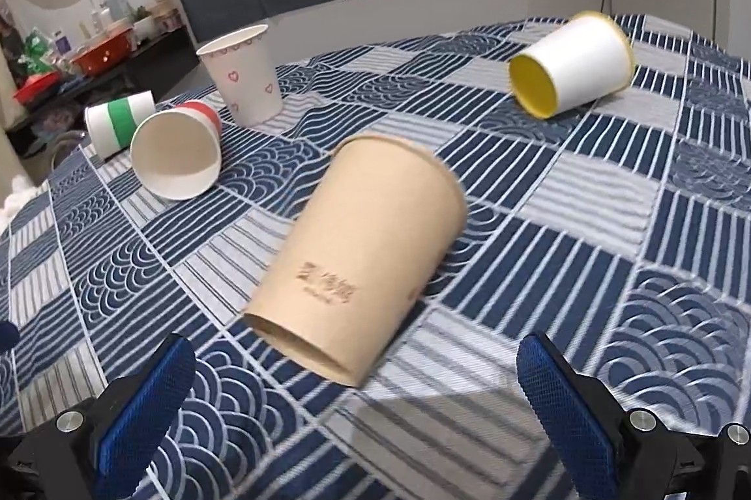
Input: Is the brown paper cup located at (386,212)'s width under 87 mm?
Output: Yes.
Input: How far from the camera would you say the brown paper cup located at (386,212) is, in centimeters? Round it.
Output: Roughly 14 cm.
